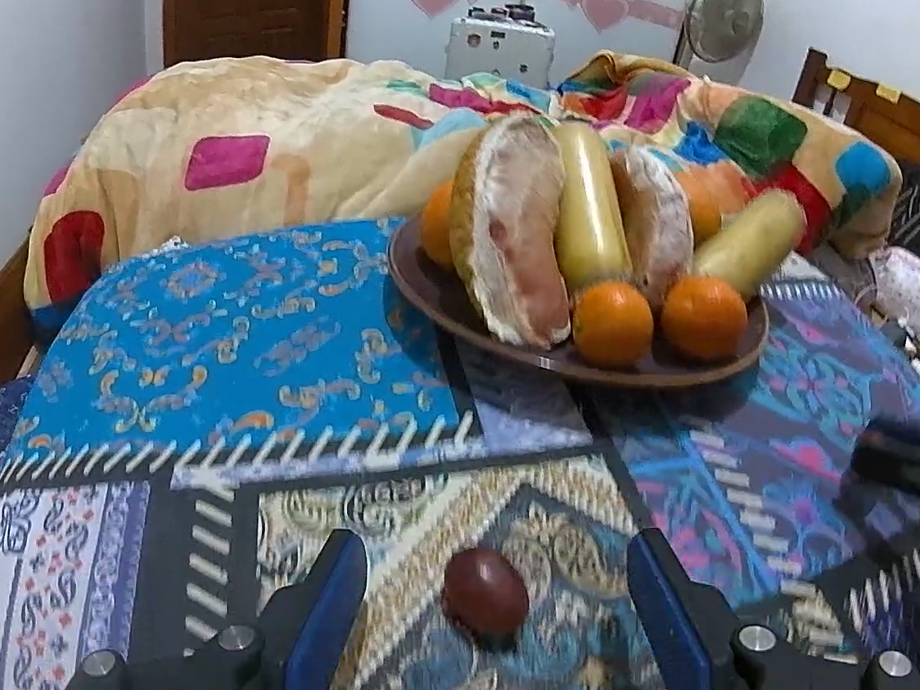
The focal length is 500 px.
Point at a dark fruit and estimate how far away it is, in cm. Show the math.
Pixel: (487, 599)
Edges: (443, 582), (528, 613)
Size in pixels = sqrt((528 - 443)^2 + (613 - 582)^2) = 90 px
Real size: about 2.3 cm
Depth = focal length * real size / size in pixels = 500 * 2.3 / 90 = 12.8 cm
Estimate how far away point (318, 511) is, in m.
0.147
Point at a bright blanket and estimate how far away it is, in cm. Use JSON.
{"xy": [301, 137], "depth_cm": 45.7}
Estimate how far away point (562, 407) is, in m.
0.193
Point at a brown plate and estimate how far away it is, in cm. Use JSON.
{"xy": [735, 366], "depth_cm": 19.0}
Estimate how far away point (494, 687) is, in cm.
11.4
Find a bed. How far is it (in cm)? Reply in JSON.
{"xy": [113, 341], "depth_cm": 19.0}
